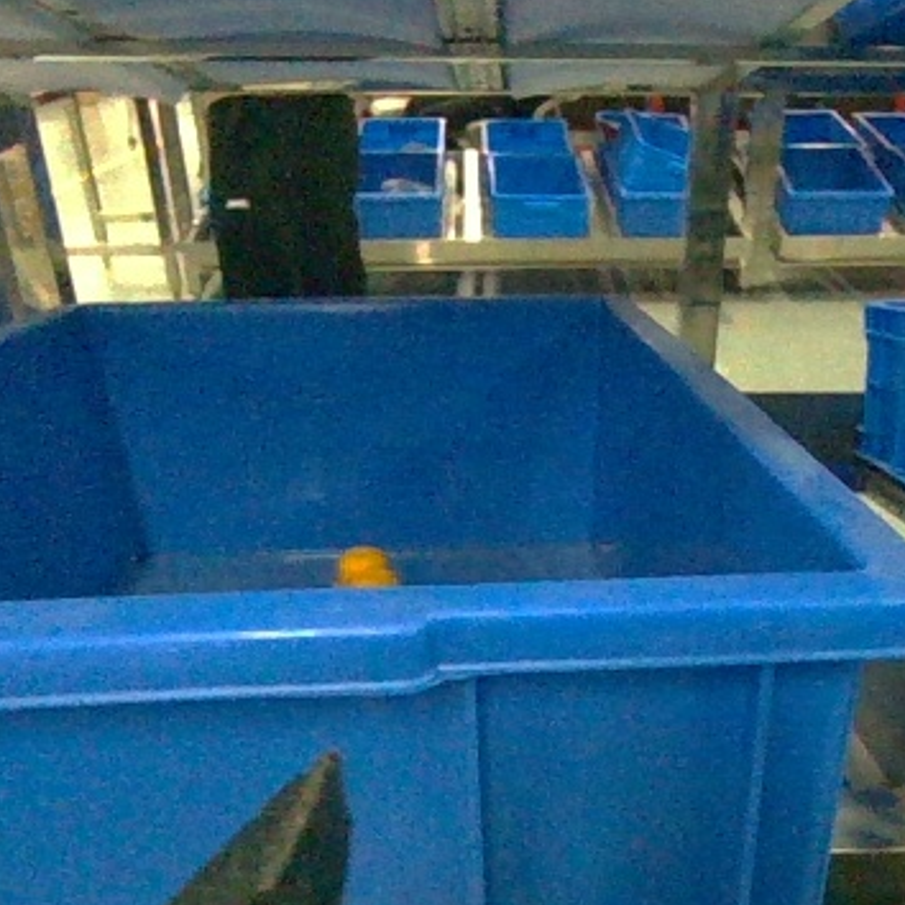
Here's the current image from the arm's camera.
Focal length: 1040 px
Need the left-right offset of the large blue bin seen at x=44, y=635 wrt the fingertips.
Left: 109 millimeters.

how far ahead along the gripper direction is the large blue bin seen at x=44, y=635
93 millimeters.

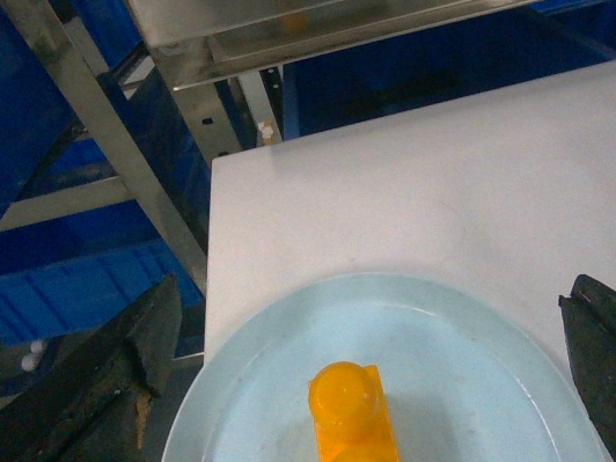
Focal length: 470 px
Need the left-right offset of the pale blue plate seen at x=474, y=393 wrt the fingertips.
Right: 61 millimeters.

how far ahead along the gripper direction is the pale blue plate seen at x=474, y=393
64 millimeters.

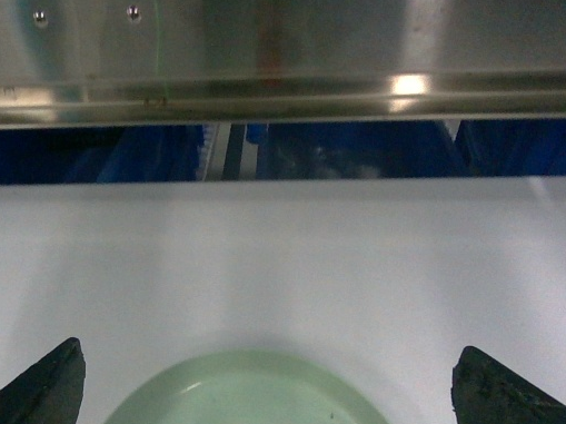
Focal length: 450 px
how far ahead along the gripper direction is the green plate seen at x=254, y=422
99 millimeters.

